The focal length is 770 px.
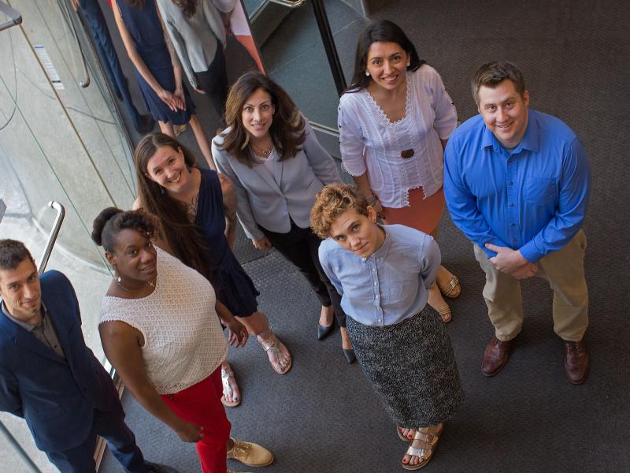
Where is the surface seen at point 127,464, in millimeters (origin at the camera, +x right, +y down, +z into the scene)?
(-779, 947, 3138)

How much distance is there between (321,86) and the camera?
14.0 feet

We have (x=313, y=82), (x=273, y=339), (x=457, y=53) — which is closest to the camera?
(x=273, y=339)

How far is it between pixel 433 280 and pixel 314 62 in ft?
6.13

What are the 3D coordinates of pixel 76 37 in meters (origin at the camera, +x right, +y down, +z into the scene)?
(-1.10, -0.92, 3.49)

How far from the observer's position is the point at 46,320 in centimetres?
243

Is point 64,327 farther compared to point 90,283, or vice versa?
point 90,283

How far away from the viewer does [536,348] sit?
340cm

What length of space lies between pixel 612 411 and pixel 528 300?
0.68 m

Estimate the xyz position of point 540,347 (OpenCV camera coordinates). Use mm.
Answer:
(982, 483, 3402)

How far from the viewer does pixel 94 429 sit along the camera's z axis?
277cm

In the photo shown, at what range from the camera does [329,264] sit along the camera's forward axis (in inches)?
107

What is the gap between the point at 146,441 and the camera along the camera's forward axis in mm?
3469

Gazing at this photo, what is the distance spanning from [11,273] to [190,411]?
845 millimetres

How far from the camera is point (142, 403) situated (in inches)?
96.5

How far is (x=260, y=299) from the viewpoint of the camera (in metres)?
3.99

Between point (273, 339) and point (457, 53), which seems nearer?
point (273, 339)

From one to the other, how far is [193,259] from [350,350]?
1019 millimetres

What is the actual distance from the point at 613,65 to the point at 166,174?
3.21 m

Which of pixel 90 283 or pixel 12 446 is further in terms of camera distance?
pixel 90 283

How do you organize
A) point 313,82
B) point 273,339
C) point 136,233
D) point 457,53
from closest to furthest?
point 136,233
point 273,339
point 313,82
point 457,53

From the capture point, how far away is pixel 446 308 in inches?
142

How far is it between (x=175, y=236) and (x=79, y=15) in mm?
1321
